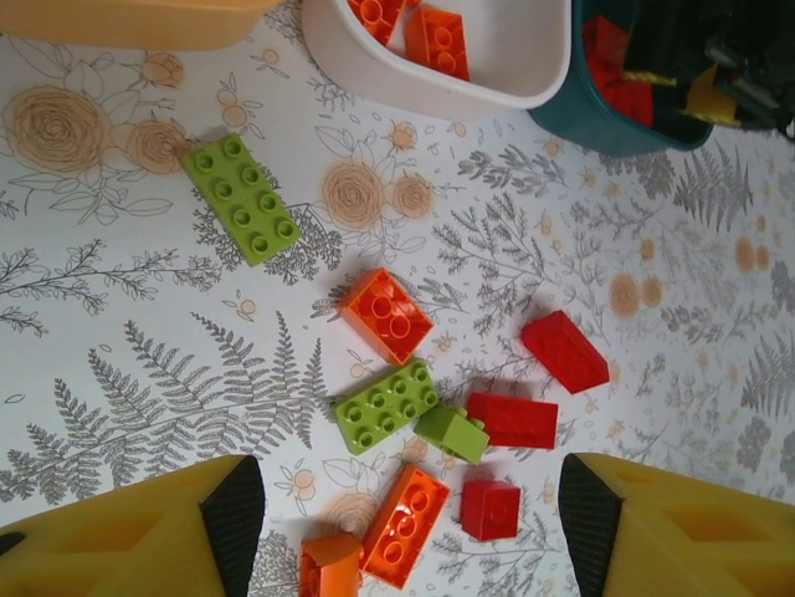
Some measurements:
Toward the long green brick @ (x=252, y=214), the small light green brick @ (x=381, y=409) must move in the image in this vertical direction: up.
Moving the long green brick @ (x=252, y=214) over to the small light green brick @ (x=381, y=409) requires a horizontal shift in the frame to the right.
